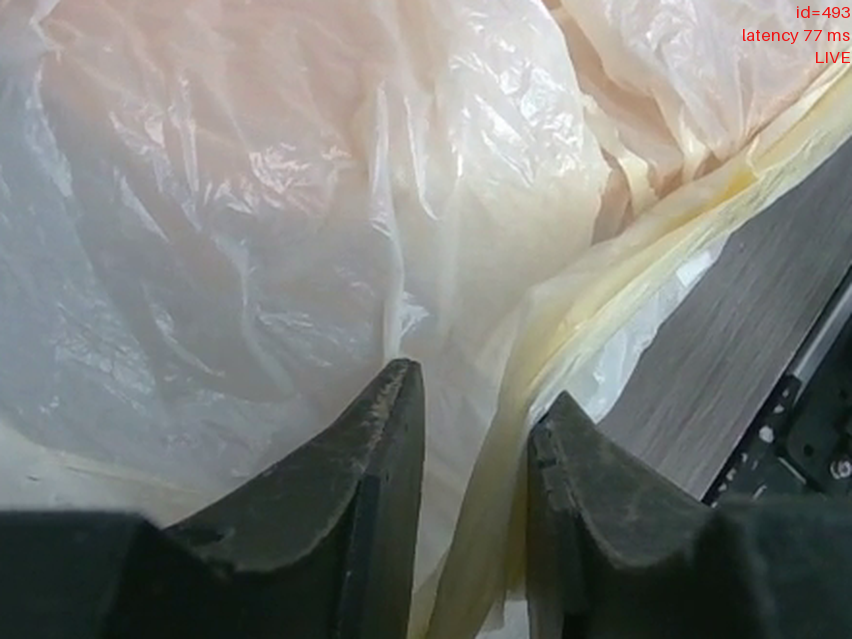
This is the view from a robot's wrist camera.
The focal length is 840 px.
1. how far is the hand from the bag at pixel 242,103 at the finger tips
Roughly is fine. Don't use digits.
Eighty-seven millimetres
